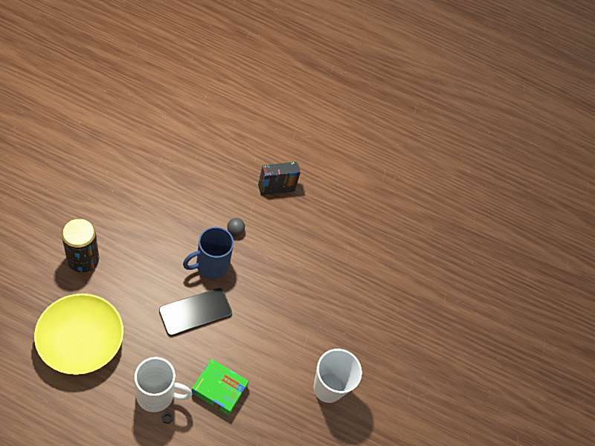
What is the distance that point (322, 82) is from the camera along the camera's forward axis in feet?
6.424

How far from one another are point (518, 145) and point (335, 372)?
822 millimetres

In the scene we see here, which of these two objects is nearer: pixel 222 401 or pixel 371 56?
pixel 222 401

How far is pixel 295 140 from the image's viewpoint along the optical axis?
1851mm

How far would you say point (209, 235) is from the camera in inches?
62.91

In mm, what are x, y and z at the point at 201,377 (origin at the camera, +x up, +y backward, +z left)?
(-305, -1487, 190)

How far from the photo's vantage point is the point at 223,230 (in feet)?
5.190

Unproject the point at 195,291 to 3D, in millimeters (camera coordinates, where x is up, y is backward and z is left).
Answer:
(-147, -1608, 217)

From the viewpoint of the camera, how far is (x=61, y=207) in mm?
1656

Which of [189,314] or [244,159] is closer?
[189,314]

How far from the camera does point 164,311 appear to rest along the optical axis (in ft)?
5.138

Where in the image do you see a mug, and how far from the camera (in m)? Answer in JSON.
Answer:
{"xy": [156, 382], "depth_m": 1.493}

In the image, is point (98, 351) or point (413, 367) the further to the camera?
point (413, 367)

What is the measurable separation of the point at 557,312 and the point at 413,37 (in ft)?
2.803

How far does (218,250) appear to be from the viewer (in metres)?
1.661

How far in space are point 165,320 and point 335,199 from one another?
49.9cm

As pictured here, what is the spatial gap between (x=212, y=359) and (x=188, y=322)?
102 millimetres

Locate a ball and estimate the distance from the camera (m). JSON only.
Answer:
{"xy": [236, 226], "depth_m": 1.660}

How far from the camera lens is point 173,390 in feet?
4.752
